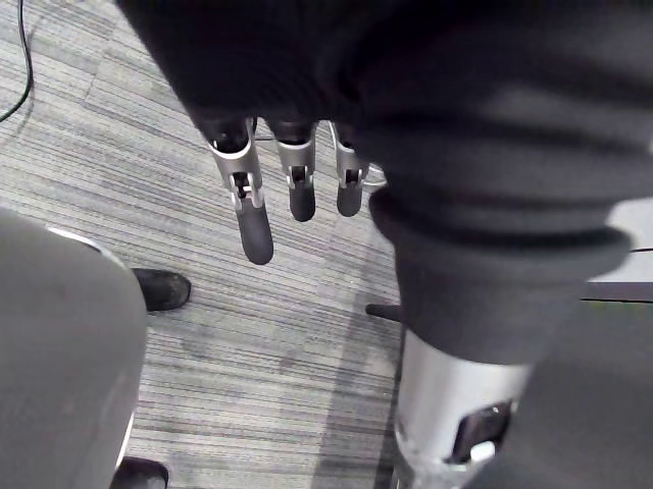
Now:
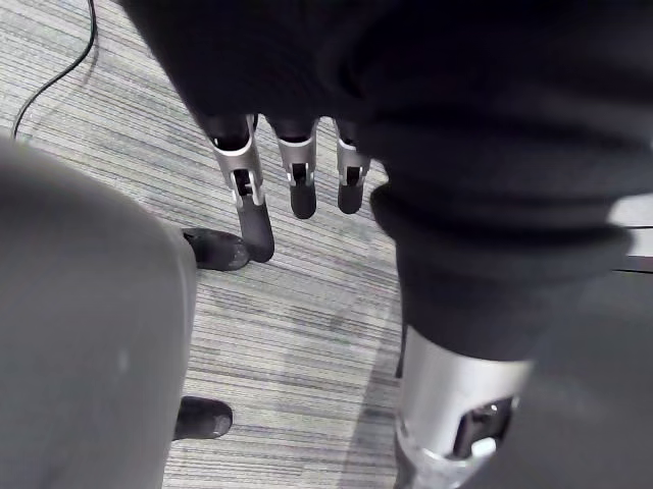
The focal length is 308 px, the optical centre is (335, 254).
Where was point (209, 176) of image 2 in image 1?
[145, 219]
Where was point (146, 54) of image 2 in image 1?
[82, 104]
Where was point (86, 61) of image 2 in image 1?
[20, 112]
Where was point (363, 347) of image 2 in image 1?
[317, 390]
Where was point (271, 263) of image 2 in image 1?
[213, 304]
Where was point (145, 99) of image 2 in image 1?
[79, 146]
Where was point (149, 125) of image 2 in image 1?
[83, 171]
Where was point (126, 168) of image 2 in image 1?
[56, 213]
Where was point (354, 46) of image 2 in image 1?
on the gripper
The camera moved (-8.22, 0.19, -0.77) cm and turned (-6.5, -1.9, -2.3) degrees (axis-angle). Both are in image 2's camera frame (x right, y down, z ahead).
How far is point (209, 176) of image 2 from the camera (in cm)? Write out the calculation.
Same point in image 1: (145, 219)
Lens distortion: small
Without the rotation = (145, 219) rotated by (6.5, 1.9, 2.3) degrees = (157, 177)
Shift in x = 157 - 209 = -52 px
Pixels from centre = 157 - 335 = -178 px
Depth = (focal length · move right - pixels from centre · move ahead) / shift = (308 · (-8.22) - (-178) · (-0.77)) / (-52) = (-2531.76 - 137.06) / (-52) = -2668.82 / (-52) = 51.3 cm
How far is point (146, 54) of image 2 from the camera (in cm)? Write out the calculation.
Same point in image 1: (82, 104)
Lens distortion: small
Without the rotation = (82, 104) rotated by (6.5, 1.9, 2.3) degrees = (90, 52)
Shift in x = 90 - 146 = -56 px
Pixels from centre = 90 - 335 = -245 px
Depth = (focal length · move right - pixels from centre · move ahead) / shift = (308 · (-8.22) - (-245) · (-0.77)) / (-56) = (-2531.76 - 188.65) / (-56) = -2720.41 / (-56) = 48.6 cm
